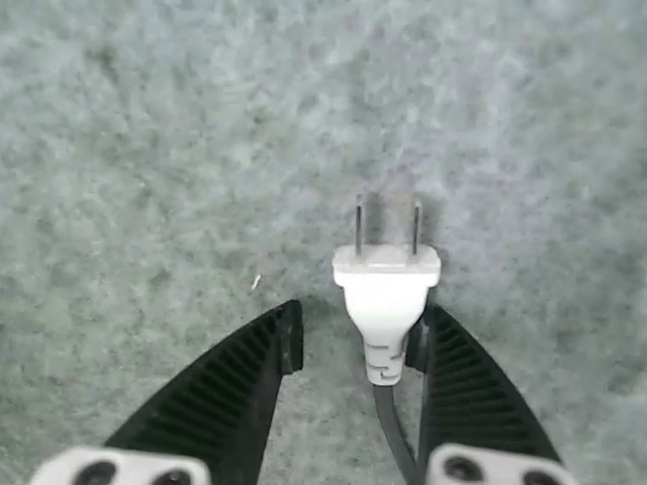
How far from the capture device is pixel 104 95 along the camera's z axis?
10.1 cm

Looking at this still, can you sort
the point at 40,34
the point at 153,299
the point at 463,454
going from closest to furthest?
the point at 463,454
the point at 40,34
the point at 153,299

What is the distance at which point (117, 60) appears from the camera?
3.83 inches

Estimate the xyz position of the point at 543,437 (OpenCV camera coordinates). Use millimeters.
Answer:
(37, 34, 81)

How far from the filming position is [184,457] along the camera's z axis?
7.6cm

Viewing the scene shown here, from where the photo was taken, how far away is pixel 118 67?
0.098m

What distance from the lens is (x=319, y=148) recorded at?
0.102 metres

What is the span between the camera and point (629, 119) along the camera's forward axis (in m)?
0.094

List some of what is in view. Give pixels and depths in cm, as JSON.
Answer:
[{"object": "white two-prong plug", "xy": [387, 287], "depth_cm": 10.5}]

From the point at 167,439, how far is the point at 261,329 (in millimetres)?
35

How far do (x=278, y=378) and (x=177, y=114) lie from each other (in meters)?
0.066

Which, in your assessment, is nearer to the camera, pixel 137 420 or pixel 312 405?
pixel 137 420

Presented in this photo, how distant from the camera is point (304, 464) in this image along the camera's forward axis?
0.152 meters

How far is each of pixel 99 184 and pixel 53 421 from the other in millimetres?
84

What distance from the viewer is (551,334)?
0.120 m

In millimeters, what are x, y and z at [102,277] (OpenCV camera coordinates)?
(-62, 9, 122)

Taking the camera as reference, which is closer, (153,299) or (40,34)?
(40,34)

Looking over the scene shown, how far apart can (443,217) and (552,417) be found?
73mm
